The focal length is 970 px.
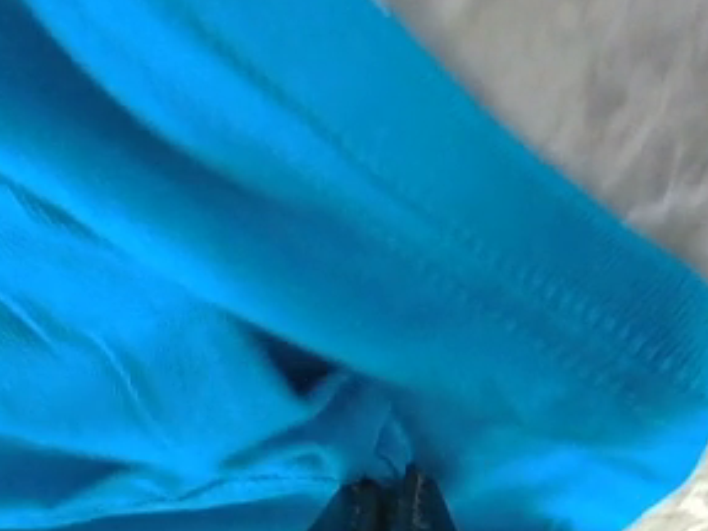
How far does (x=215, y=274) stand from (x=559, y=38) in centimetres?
5.2

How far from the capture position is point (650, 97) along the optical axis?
0.370ft

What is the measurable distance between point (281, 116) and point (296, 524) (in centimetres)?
8.4

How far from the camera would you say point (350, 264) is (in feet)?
0.420

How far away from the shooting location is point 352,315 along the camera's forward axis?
13.3 cm

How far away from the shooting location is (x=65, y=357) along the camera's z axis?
5.51 inches

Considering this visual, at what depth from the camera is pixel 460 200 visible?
0.122 meters

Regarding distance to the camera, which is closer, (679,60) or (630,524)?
(679,60)

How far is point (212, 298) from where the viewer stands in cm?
13.0

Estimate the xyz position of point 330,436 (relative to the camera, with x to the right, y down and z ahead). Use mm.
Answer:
(-4, 27, 149)

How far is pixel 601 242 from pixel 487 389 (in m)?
0.028

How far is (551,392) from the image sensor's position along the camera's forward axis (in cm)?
14.1

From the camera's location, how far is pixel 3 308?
133mm

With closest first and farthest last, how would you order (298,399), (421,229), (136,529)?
(421,229), (298,399), (136,529)

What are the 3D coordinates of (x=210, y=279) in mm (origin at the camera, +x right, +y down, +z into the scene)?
(-18, 2, 127)

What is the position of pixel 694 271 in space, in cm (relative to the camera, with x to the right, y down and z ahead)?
(4.8, 0.1, 13.4)

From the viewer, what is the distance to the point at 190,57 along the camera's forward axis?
108mm

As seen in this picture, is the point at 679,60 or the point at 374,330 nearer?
the point at 679,60

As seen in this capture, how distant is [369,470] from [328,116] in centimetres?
6.3

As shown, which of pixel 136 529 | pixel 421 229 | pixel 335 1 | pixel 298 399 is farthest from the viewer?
pixel 136 529

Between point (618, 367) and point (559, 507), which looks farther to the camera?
point (559, 507)

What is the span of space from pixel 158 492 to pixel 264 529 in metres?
0.021

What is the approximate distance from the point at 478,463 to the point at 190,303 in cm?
5.2
